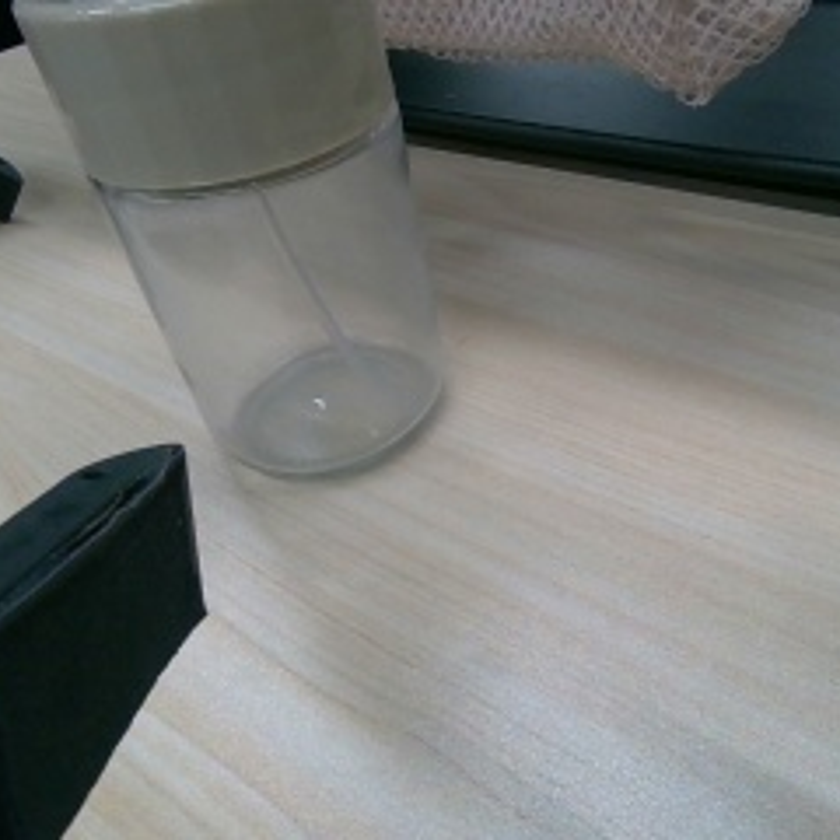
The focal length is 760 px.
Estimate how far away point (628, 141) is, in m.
0.27
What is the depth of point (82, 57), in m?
0.12
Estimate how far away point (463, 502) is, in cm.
17.9
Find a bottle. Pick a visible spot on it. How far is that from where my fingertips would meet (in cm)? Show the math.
Where the fingertips would meet: at (538, 463), depth ≈ 11.2 cm
Bottle: at (264, 246), depth ≈ 14.3 cm
Ahead = object depth - fingertip depth = 14.3 - 11.2 = 3.1 cm
Right of the fingertips ≈ -4.9 cm
Down from the fingertips ≈ -3.9 cm
Straight-line distance = √(ahead² + right² + down²) = √(3.1² + (-4.9)² + (-3.9)²) = 7.0 cm
